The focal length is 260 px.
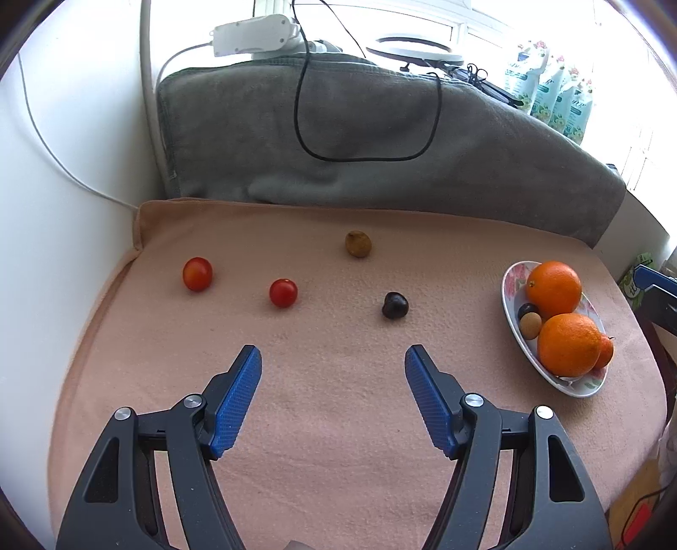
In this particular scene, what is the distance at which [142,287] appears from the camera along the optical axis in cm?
22.6

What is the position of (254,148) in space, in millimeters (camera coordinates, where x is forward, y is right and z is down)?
(274, -95, -159)

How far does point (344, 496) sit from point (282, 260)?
8.80 inches

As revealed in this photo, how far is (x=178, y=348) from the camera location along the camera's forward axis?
7.37 inches

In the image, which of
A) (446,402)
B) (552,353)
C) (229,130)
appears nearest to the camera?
(446,402)

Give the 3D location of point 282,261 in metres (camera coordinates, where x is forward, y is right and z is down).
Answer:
(0.268, -0.053, -0.021)

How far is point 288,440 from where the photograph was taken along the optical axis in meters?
0.149

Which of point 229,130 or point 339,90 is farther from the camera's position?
point 229,130

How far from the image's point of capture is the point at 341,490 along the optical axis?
127 millimetres

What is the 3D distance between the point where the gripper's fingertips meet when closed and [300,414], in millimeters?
71

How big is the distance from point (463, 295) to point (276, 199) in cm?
24.9

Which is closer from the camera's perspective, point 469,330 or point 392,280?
point 469,330

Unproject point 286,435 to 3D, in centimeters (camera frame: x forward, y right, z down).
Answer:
(15.1, -3.2, 10.4)

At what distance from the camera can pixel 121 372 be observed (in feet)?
0.524

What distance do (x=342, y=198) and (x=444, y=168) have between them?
12.9cm

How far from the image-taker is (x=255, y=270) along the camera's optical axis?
25.7 centimetres

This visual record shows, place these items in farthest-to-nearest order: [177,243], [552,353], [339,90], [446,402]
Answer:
[177,243]
[339,90]
[552,353]
[446,402]

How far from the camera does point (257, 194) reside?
1.029ft

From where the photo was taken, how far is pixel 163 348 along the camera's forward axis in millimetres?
185

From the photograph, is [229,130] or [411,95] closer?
[411,95]

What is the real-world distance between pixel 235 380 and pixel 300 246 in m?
0.212

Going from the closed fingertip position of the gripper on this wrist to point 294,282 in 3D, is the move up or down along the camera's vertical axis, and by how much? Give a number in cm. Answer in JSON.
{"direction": "up", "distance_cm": 3.3}

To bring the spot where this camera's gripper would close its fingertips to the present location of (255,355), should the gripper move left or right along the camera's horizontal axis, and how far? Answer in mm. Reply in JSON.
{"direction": "left", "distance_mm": 35}

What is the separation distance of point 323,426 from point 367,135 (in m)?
0.280

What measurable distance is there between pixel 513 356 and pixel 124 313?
15.28 inches

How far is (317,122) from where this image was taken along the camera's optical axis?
0.241m

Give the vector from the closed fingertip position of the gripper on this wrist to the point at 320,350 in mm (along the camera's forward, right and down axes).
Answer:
(72, -10, 20)
